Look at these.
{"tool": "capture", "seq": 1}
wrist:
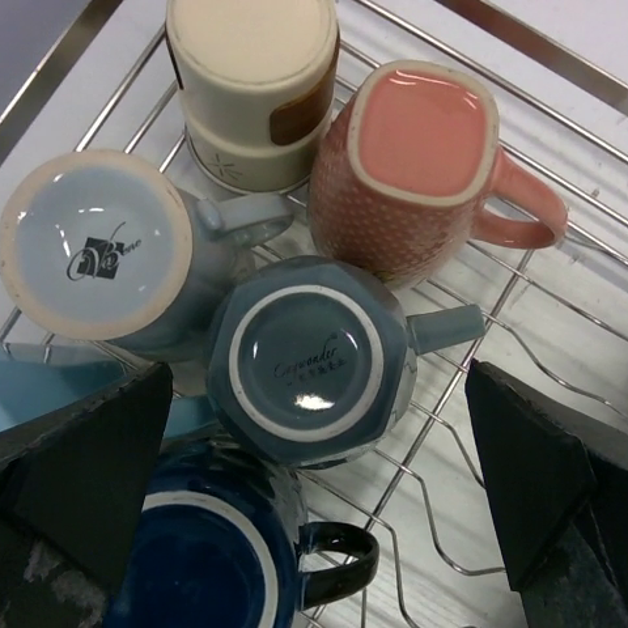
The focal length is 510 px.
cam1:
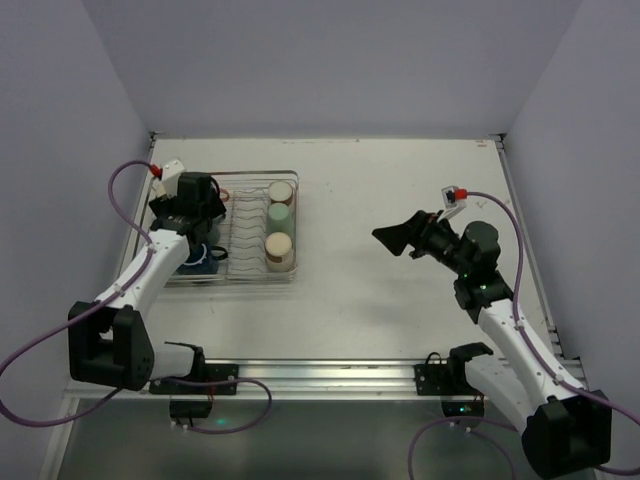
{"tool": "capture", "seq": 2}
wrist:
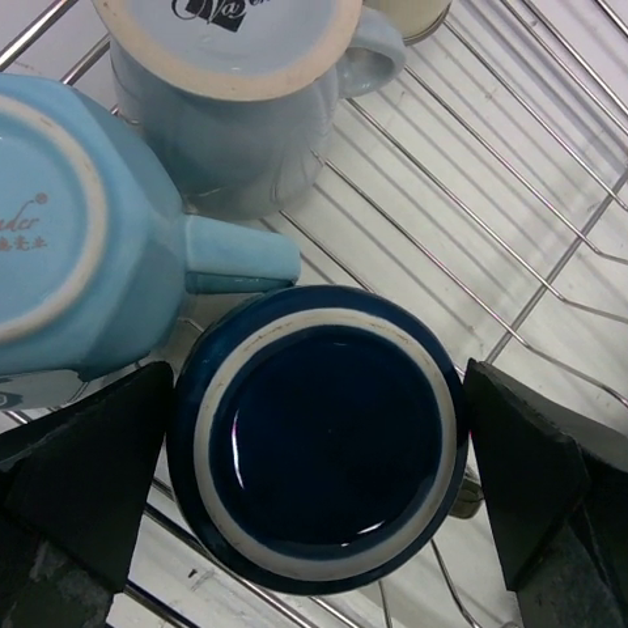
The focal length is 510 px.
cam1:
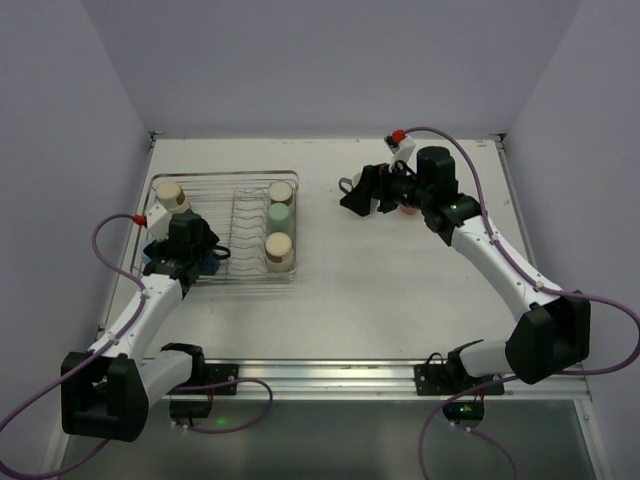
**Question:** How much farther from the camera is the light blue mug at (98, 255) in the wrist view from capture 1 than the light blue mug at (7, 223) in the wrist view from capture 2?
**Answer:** 8.3 centimetres

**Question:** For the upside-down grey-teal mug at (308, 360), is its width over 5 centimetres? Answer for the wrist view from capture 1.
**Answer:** yes

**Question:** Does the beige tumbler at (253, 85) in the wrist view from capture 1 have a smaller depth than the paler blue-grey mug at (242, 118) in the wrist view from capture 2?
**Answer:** no

